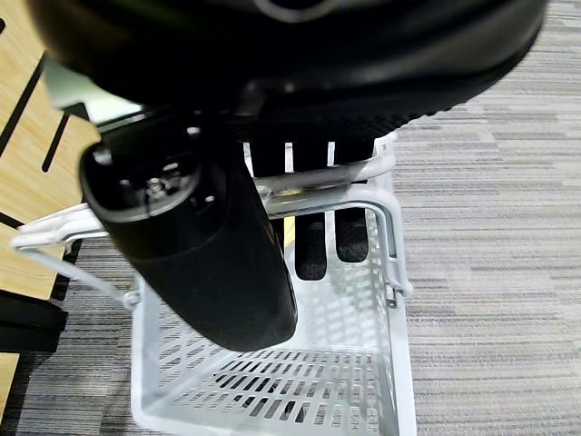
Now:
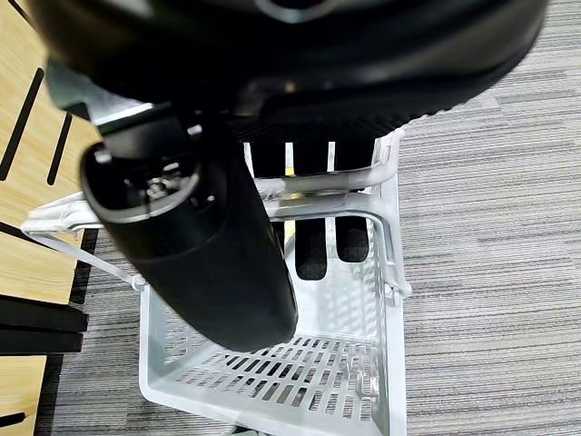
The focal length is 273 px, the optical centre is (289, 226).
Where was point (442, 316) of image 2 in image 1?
[434, 341]
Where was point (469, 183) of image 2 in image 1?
[465, 212]
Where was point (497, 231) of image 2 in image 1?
[489, 261]
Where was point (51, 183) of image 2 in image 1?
[45, 169]
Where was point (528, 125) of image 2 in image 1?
[521, 163]
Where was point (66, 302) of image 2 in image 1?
[47, 297]
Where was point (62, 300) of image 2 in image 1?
[42, 294]
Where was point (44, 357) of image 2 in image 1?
[16, 355]
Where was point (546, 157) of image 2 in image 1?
[536, 194]
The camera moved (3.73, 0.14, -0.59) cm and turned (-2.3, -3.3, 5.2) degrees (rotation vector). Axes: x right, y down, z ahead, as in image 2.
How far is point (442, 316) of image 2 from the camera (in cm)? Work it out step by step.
In image 1: (434, 341)
Lens distortion: small
Without the rotation = (434, 341) rotated by (2.3, 3.3, -5.2) degrees = (462, 317)
Parallax in x = 462 - 442 = 20 px
Pixels from centre = 462 - 289 = 173 px
Depth = (focal length · move right - pixels from centre · move ahead) / parallax = (273 · 3.73 - 173 · (-0.59)) / 20 = (1018.29 - (-102.07)) / 20 = 1120.36 / 20 = 56.0 cm
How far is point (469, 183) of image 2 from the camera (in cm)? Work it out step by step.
In image 1: (465, 212)
Lens distortion: small
Without the rotation = (465, 212) rotated by (2.3, 3.3, -5.2) degrees = (486, 183)
Parallax in x = 486 - 469 = 17 px
Pixels from centre = 486 - 289 = 197 px
Depth = (focal length · move right - pixels from centre · move ahead) / parallax = (273 · 3.73 - 197 · (-0.59)) / 17 = (1018.29 - (-116.23)) / 17 = 1134.52 / 17 = 66.7 cm
